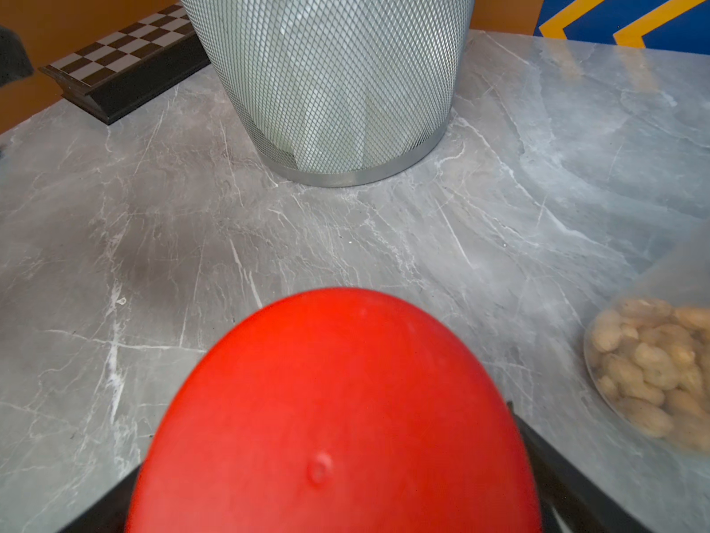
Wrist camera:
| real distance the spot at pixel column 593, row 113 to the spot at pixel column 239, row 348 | 374 millimetres. |
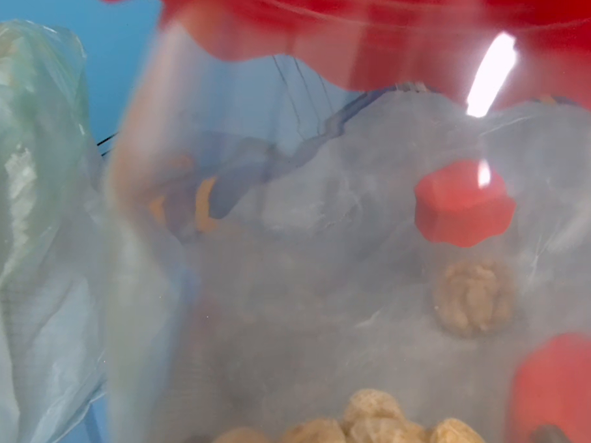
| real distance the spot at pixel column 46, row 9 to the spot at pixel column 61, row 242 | 394 millimetres. |
